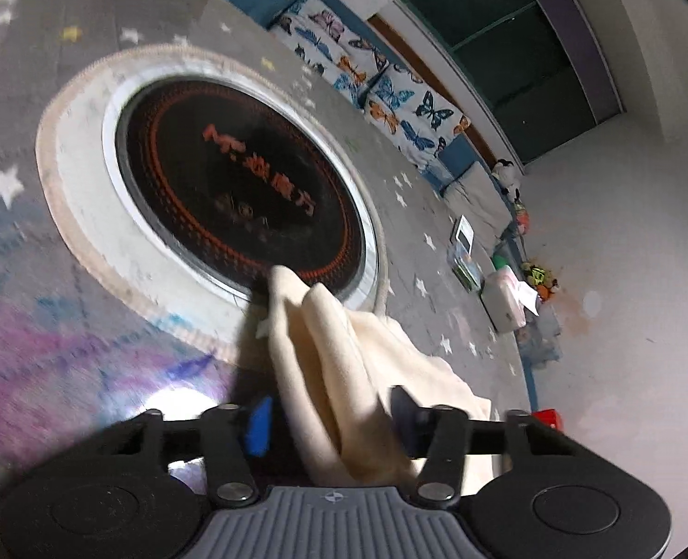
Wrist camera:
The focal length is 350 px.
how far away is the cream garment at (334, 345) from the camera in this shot Depth: 6.1 in.
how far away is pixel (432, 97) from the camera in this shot Depth: 68.8 in.
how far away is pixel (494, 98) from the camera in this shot Depth: 98.8 in.
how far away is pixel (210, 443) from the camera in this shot Depth: 3.0 in.
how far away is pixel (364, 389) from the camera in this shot Depth: 5.6 in.
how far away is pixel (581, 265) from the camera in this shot Depth: 82.9 in.
